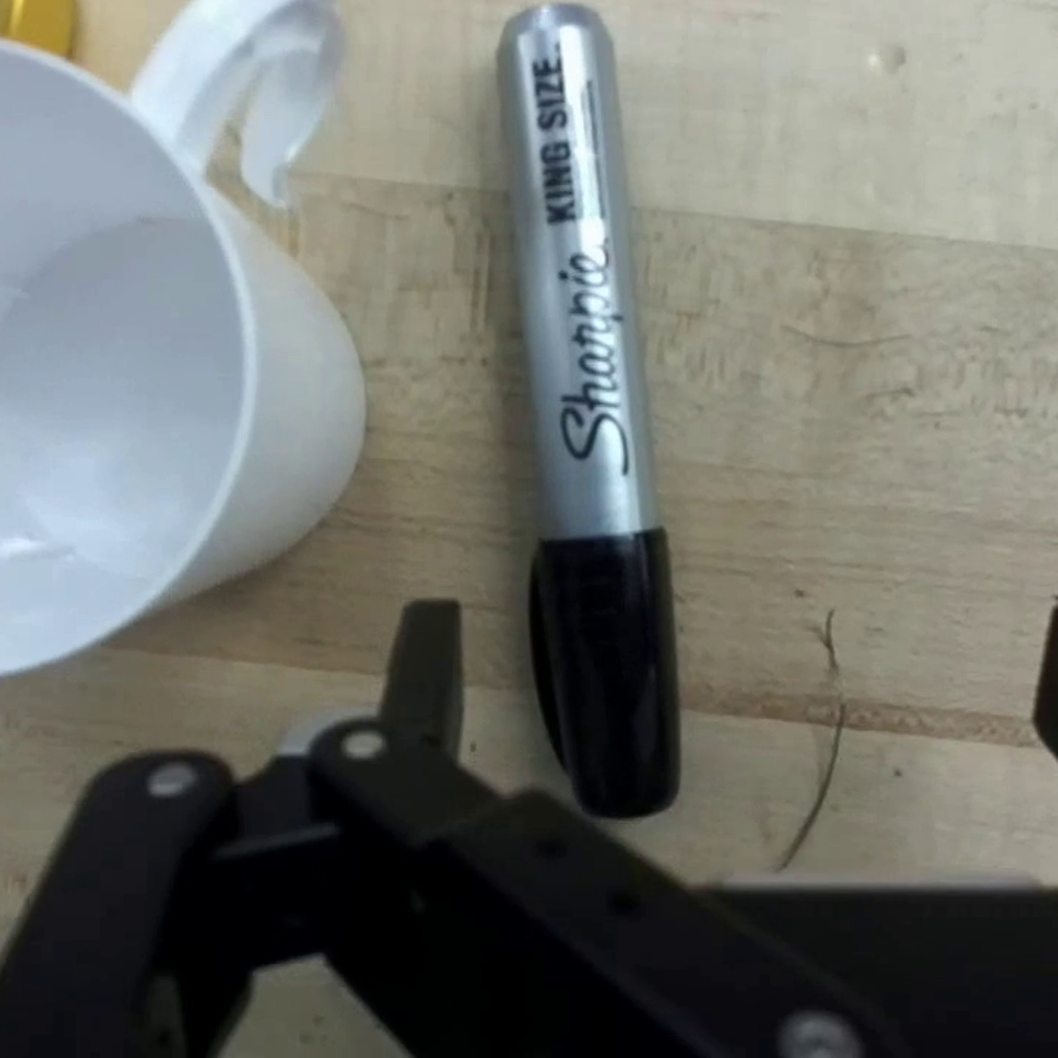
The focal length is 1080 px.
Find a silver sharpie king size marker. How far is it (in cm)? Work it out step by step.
Pixel: (601, 626)
Endpoints: (533, 414), (647, 406)
Size in pixels = sqrt((647 - 533)**2 + (414 - 406)**2) = 114 px
Actual size ~ 1.9 cm
Depth = focal length * actual size / size in pixels = 1080 * 1.9 / 114 = 18.0 cm
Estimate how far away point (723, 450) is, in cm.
20.1
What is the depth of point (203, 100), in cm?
12.8
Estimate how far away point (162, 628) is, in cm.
20.6
